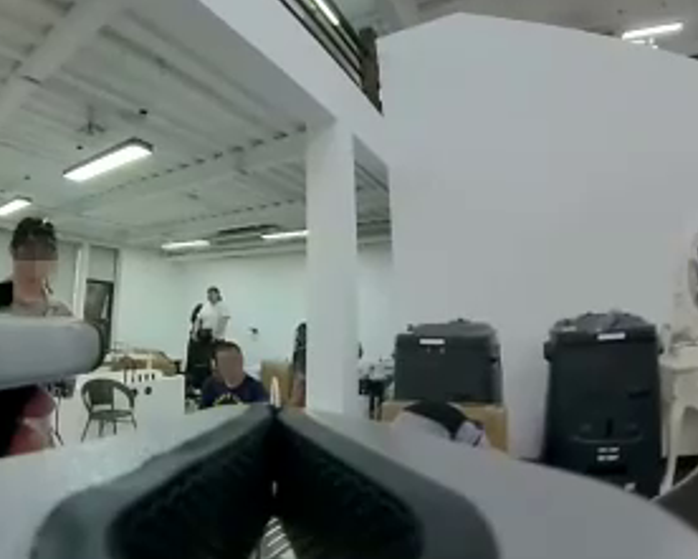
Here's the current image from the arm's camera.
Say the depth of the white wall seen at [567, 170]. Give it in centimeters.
It's about 249.8 cm away.

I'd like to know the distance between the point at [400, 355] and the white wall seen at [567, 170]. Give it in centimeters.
Roughly 172.4 cm in a straight line.

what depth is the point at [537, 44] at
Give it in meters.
2.621 m from the camera.

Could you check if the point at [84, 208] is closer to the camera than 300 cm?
No

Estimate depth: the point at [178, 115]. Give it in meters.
About 2.423 m.

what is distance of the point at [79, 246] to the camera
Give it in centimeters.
497.3 cm.

